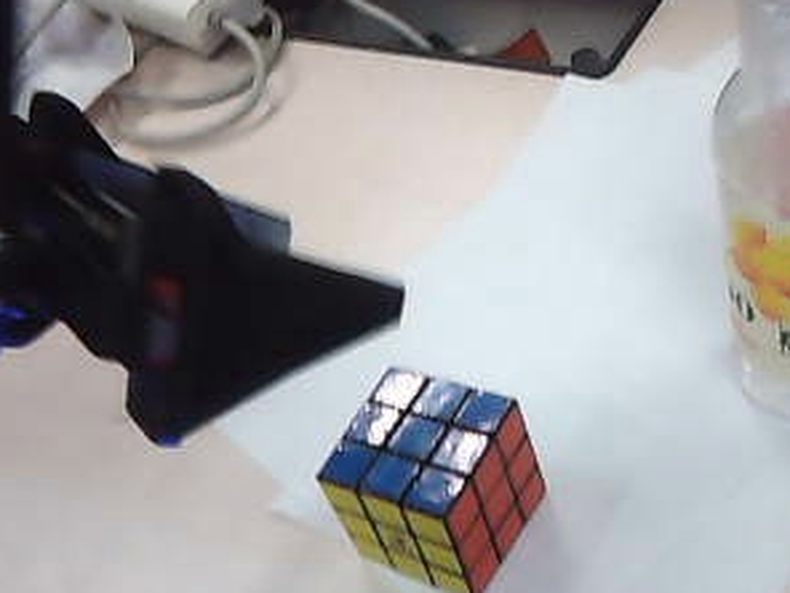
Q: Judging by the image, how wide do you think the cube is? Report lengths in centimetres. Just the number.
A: 7.7
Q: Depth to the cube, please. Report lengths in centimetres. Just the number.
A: 43.0
